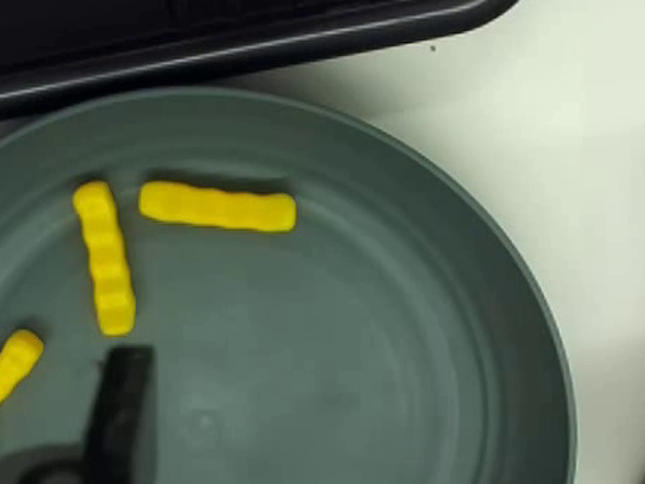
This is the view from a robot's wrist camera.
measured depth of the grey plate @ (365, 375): 14.7 inches
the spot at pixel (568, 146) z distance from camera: 14.3 inches
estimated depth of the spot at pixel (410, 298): 14.4 inches
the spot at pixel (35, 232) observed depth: 13.7 inches
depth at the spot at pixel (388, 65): 14.0 inches
